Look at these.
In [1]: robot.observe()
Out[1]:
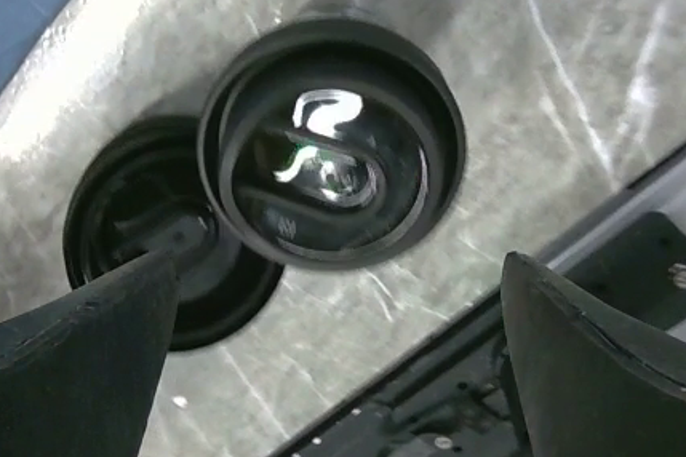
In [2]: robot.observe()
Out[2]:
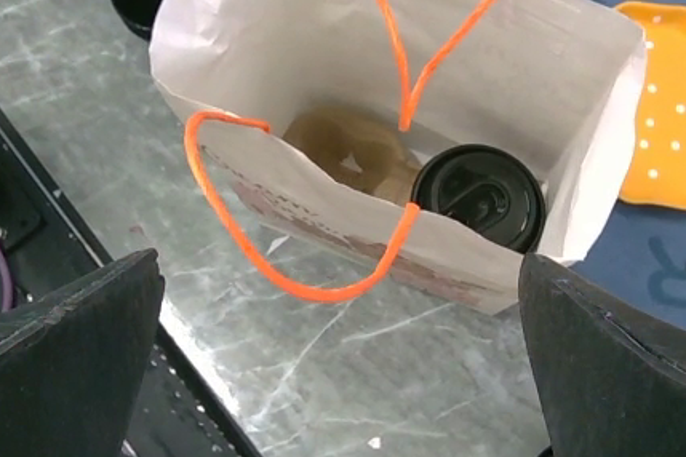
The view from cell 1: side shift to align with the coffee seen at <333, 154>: Left 3 millimeters
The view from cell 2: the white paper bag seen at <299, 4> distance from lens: 382 millimeters
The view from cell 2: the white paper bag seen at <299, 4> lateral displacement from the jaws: Left 33 millimeters
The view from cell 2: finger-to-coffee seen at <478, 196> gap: 274 millimeters
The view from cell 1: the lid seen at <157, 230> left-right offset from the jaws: Left 79 millimeters
